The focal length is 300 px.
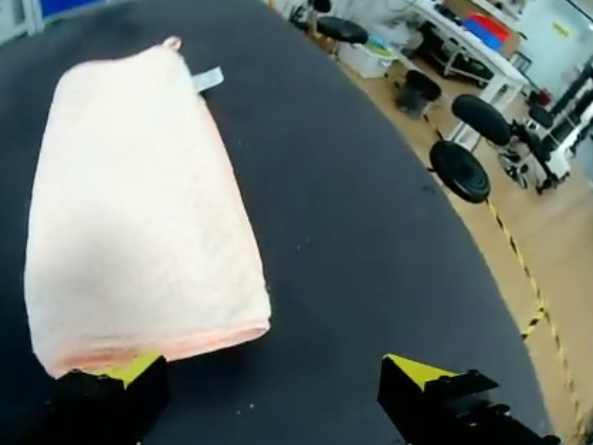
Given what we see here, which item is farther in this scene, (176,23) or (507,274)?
(507,274)

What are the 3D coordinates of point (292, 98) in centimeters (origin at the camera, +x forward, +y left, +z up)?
(37.5, 0.3, 16.6)

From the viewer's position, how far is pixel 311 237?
262 mm

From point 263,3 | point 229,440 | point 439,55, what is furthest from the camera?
point 439,55

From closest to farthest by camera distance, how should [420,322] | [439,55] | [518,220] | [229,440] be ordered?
[229,440], [420,322], [518,220], [439,55]

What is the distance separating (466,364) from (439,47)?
9.734 ft

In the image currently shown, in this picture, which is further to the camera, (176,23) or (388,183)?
(176,23)

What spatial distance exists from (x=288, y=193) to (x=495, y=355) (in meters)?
0.268

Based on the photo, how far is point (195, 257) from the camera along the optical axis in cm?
19.1

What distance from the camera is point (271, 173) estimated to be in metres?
0.293

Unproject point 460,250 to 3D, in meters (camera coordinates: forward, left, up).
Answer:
(0.294, -0.181, -0.025)

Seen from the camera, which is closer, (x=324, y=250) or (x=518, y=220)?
(x=324, y=250)

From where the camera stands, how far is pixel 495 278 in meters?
1.233

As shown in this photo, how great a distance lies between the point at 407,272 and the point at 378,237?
1.73 inches

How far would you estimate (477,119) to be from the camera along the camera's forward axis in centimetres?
97.3

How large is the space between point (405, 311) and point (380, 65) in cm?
196.4

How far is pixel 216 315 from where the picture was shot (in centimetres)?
17.2

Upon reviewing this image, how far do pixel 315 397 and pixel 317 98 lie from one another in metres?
0.357

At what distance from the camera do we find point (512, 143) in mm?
1932

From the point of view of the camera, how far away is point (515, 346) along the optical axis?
9.54 inches

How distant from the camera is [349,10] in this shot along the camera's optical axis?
1.942 m

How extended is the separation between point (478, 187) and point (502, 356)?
0.954 m

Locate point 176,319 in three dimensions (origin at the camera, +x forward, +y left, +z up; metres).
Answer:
(0.164, 0.073, -0.058)
